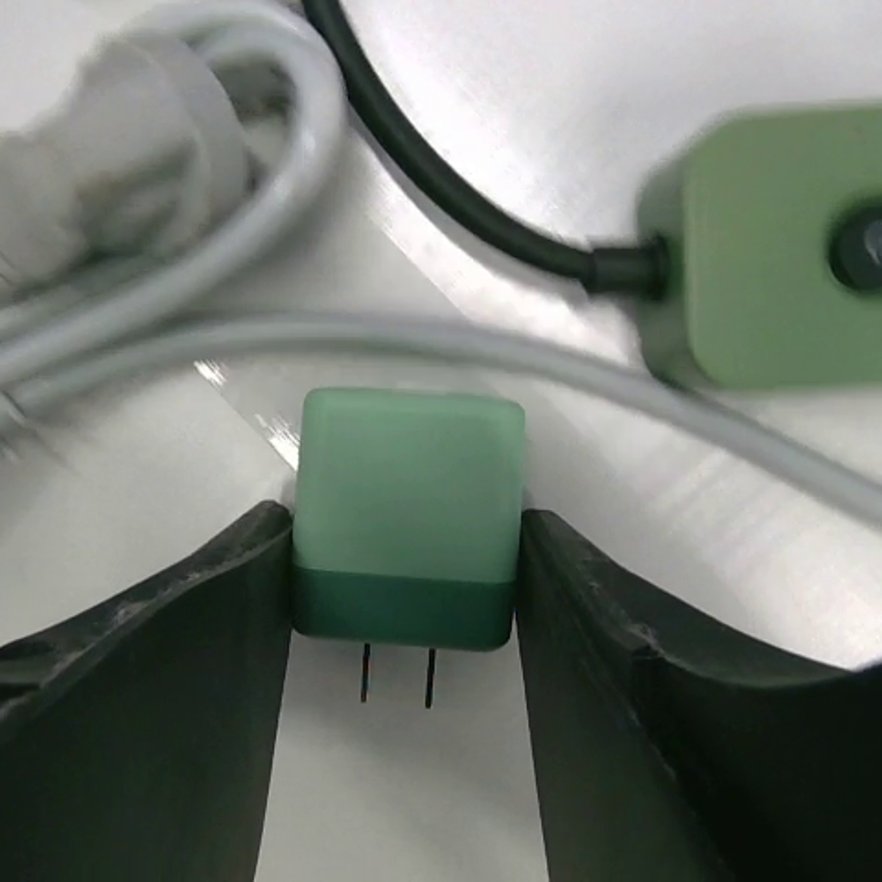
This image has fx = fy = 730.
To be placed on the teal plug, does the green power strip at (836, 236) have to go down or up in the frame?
Down
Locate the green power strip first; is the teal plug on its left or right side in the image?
Left
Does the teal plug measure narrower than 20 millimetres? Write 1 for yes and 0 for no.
0
